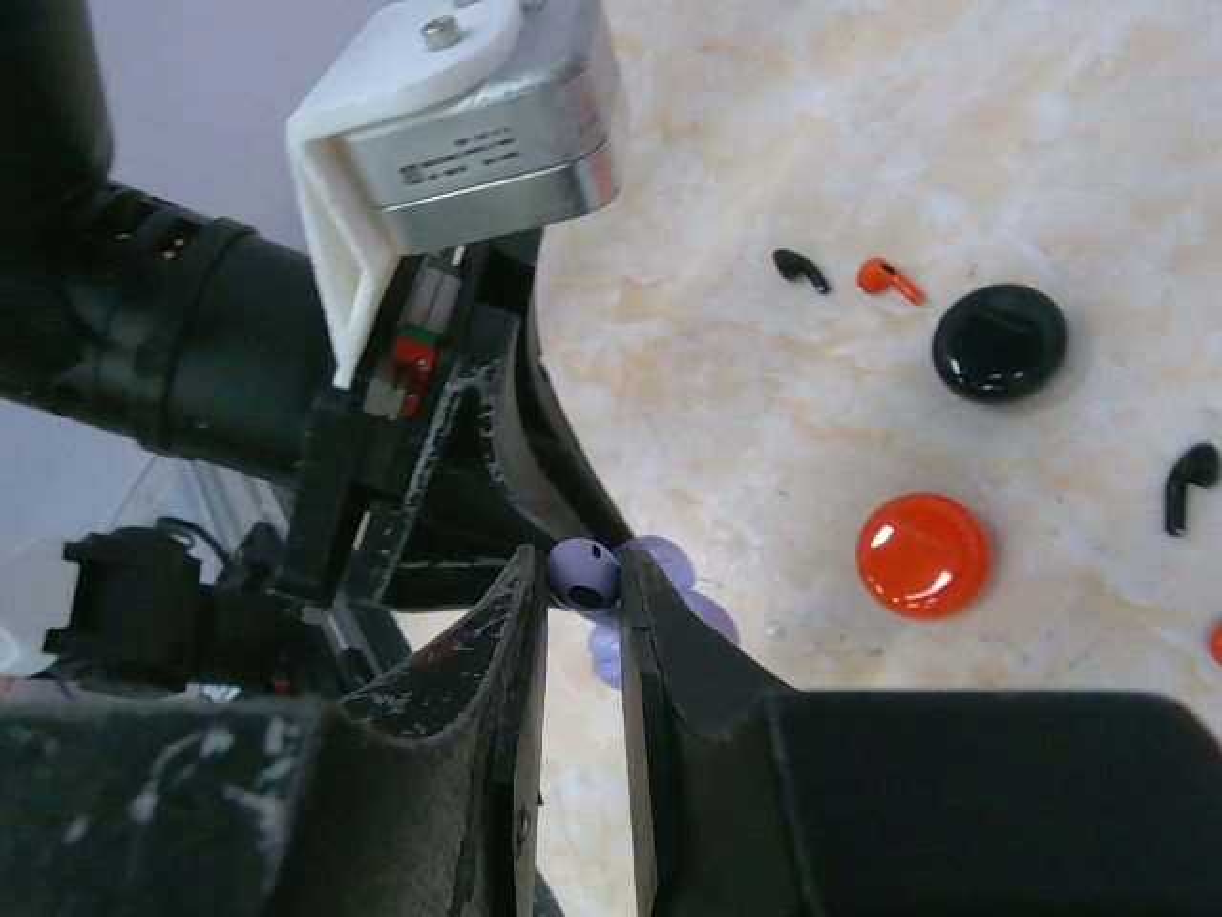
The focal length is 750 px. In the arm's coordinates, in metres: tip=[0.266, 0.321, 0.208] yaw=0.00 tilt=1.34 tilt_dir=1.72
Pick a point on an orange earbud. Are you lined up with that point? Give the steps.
Orange earbud: pixel (875, 276)
Going straight down, the gripper lands at: (592, 566)
Gap right in the picture ≈ 0.035 m
Gap up in the picture ≈ 0.172 m
Picture right, in the arm's axes = (cos(yaw), sin(yaw)) = (cos(0.00), sin(0.00)) = (1.000, 0.000)
Picture up, in the arm's axes = (-sin(yaw), cos(yaw)) = (0.000, 1.000)
Move = gap right · picture right + gap up · picture up = 0.035 · (1.000, 0.000) + 0.172 · (0.000, 1.000) = (0.035, 0.172) m
Goal = tip + move = (0.266, 0.321) + (0.035, 0.172) = (0.301, 0.493) m
Distance to move = √(0.035² + 0.172²) = 0.176 m
Lined up (within 0.02 m)? 0.176 ≥ 0.02, so no
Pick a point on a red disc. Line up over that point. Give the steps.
Red disc: pixel (923, 549)
Going straight down, the gripper lands at: (592, 566)
Gap right in the picture ≈ 0.035 m
Gap up in the picture ≈ 0.043 m
Picture right, in the arm's axes = (cos(yaw), sin(yaw)) = (cos(0.00), sin(0.00)) = (1.000, 0.000)
Picture up, in the arm's axes = (-sin(yaw), cos(yaw)) = (0.000, 1.000)
Move = gap right · picture right + gap up · picture up = 0.035 · (1.000, 0.000) + 0.043 · (0.000, 1.000) = (0.035, 0.043) m
Goal = tip + move = (0.266, 0.321) + (0.035, 0.043) = (0.301, 0.364) m
Distance to move = √(0.035² + 0.043²) = 0.055 m
Lined up before the move (within 0.02 m)? 0.055 ≥ 0.02, so no
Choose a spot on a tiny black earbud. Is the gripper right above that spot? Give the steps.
Tiny black earbud: pixel (1198, 467)
Going straight down, the gripper lands at: (592, 566)
Gap right in the picture ≈ 0.125 m
Gap up in the picture ≈ 0.058 m
Picture right, in the arm's axes = (cos(yaw), sin(yaw)) = (cos(0.00), sin(0.00)) = (1.000, 0.000)
Picture up, in the arm's axes = (-sin(yaw), cos(yaw)) = (0.000, 1.000)
Move = gap right · picture right + gap up · picture up = 0.125 · (1.000, 0.000) + 0.058 · (0.000, 1.000) = (0.125, 0.058) m
Goal = tip + move = (0.266, 0.321) + (0.125, 0.058) = (0.391, 0.379) m
Distance to move = √(0.125² + 0.058²) = 0.138 m
Lined up (within 0.02 m)? 0.138 ≥ 0.02, so no
